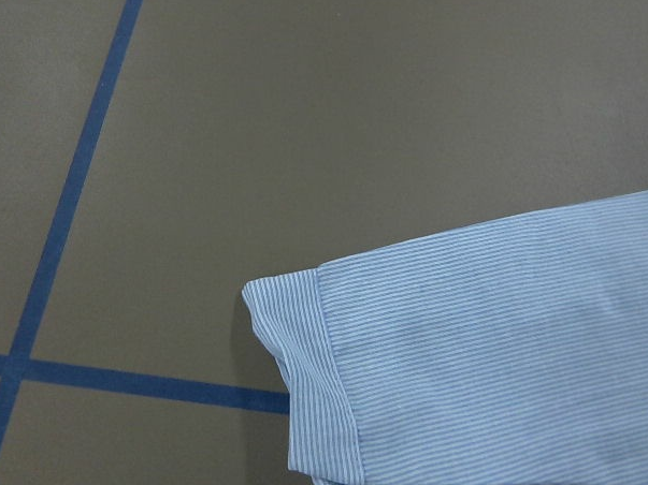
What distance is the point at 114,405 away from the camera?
0.240 meters

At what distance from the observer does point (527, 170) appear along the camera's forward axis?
0.299 meters

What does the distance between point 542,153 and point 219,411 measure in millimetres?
237

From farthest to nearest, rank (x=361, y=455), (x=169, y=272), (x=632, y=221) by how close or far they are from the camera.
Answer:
(x=632, y=221)
(x=169, y=272)
(x=361, y=455)

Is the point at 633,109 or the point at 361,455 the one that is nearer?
the point at 361,455

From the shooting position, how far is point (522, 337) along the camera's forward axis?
0.861 feet

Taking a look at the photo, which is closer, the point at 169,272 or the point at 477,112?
the point at 169,272

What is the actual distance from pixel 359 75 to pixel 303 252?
0.397 feet

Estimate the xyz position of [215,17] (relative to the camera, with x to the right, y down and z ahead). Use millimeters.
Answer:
(-68, -142, 318)

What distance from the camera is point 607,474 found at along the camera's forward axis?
0.239 m

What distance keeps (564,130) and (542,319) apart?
124mm

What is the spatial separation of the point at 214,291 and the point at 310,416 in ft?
0.273

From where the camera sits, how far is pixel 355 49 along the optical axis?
12.51 inches

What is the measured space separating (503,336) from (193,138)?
203 millimetres

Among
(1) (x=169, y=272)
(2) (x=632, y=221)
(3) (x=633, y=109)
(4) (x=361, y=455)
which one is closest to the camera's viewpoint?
(4) (x=361, y=455)

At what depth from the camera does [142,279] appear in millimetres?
261

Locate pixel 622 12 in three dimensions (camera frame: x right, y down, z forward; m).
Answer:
(0.210, -0.162, 0.347)

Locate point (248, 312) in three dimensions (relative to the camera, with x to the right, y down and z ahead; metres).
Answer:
(-0.039, 0.037, 0.260)

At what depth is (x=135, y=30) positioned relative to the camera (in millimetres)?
311

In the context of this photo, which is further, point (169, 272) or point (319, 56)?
point (319, 56)

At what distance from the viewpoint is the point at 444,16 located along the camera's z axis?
33.2 cm

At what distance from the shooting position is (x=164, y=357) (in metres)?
0.250

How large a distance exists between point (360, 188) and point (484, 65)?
12.1 cm
